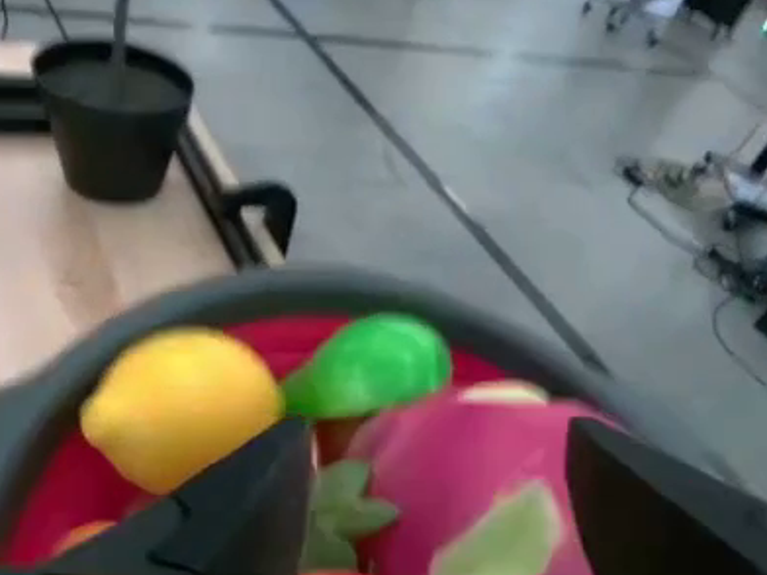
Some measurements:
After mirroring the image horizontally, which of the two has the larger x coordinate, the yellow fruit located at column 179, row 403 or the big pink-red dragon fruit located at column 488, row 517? the yellow fruit
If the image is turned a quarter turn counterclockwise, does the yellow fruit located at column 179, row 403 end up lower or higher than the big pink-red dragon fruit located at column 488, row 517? lower
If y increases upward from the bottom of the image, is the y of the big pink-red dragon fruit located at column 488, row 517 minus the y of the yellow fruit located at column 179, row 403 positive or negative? negative
